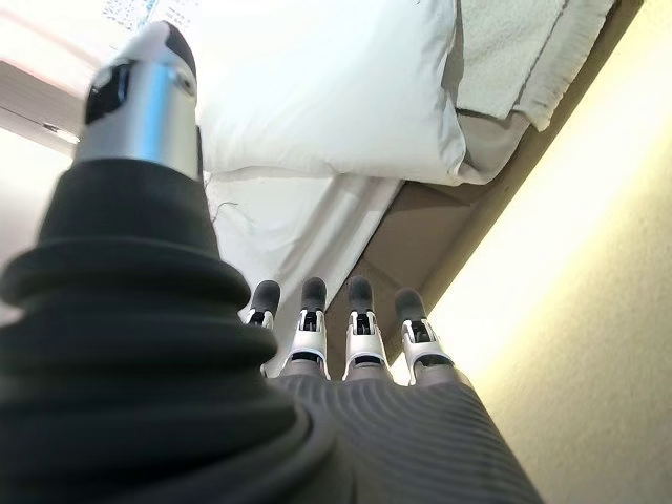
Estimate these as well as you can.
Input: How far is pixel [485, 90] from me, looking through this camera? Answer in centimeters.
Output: It's 49.6 centimeters away.
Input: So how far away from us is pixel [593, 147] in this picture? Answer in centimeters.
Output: It's roughly 56.2 centimeters from the lens.
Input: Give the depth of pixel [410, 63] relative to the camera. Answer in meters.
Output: It's roughly 0.493 meters from the lens.
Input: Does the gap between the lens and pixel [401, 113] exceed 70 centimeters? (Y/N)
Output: N
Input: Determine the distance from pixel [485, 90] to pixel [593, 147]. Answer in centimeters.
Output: approx 25.5 centimeters
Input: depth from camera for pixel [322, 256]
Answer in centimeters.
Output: Looks like 67.5 centimeters.
